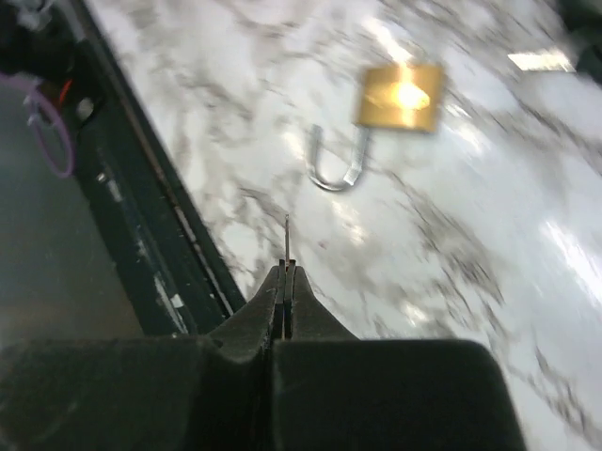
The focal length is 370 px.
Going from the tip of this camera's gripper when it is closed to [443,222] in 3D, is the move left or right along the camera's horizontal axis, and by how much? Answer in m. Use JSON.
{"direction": "right", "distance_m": 0.117}

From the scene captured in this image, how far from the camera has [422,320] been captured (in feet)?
0.986

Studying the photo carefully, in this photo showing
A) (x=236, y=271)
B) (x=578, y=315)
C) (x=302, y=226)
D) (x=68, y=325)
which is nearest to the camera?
(x=578, y=315)

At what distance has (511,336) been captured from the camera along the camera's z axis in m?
0.270

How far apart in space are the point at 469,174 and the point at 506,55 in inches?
3.51

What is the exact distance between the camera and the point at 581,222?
0.818ft

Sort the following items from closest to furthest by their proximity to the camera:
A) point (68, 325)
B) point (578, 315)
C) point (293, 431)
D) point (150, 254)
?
point (293, 431) → point (578, 315) → point (150, 254) → point (68, 325)

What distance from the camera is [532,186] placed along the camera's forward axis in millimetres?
262

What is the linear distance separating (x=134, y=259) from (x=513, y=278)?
41.6 cm

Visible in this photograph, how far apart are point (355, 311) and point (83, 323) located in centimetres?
41.2

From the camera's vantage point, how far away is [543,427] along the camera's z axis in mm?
262

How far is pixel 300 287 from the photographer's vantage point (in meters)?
0.119

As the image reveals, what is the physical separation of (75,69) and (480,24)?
1.699 feet

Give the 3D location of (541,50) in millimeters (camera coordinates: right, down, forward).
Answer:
(168, -126, 258)

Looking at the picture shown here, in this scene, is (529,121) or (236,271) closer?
(529,121)

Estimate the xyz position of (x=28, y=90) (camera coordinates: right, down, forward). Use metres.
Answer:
(-0.436, -0.217, 0.579)

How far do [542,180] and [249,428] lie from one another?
0.276 m

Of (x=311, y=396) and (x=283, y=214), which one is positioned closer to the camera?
(x=311, y=396)

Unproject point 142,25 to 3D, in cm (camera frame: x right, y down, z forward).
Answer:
(-20.1, -25.1, 45.5)

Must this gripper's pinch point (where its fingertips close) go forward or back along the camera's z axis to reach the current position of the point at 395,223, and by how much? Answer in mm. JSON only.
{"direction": "forward", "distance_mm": 161}

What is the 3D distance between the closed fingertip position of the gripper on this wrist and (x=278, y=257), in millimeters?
217

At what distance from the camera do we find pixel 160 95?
1.449 feet

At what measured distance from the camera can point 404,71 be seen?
0.943ft

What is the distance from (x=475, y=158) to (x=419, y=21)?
0.400 feet

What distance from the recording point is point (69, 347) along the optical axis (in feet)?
0.115

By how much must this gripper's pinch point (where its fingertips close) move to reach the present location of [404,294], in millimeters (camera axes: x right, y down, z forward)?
(90, 36, 158)

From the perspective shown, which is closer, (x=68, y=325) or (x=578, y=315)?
(x=578, y=315)
